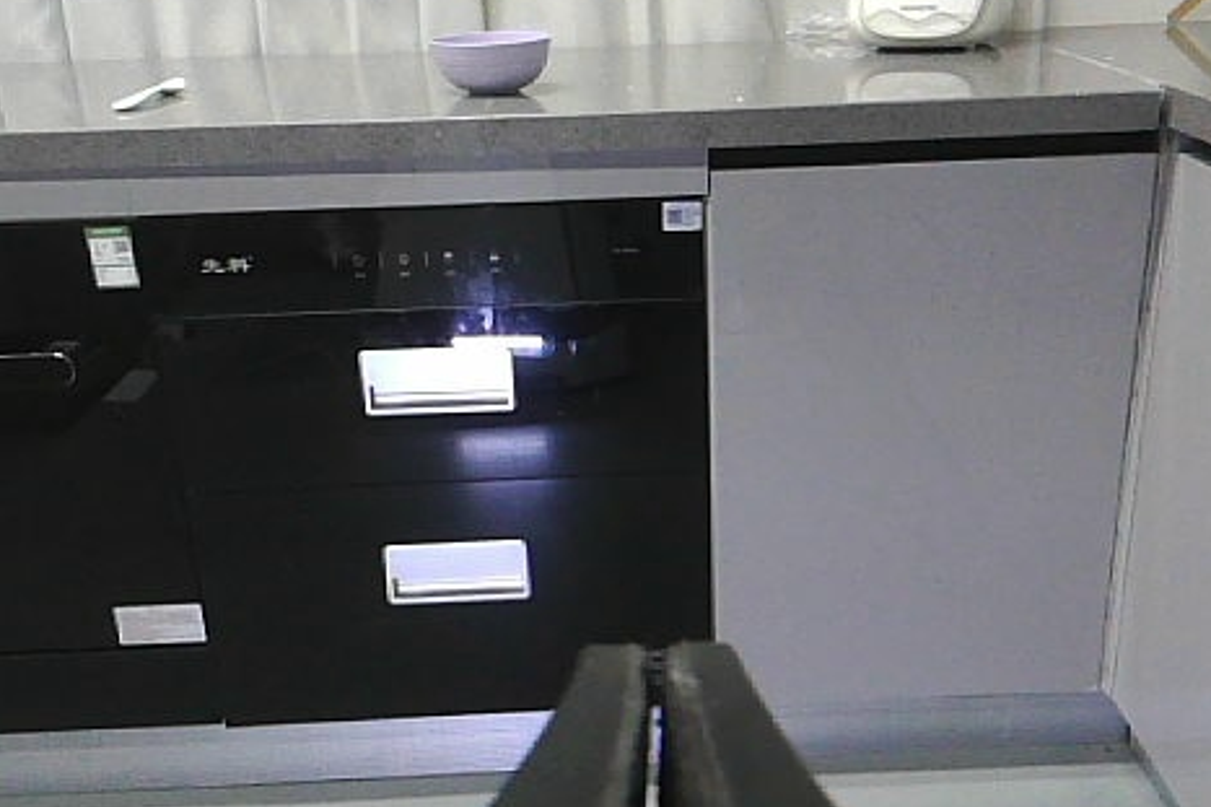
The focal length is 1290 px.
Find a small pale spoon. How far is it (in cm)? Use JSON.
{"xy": [175, 84], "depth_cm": 150.6}
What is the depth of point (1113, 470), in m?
1.424
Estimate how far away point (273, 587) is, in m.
1.451
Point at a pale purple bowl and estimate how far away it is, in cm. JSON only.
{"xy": [491, 63], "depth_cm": 138.2}
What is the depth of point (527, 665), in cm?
150.3
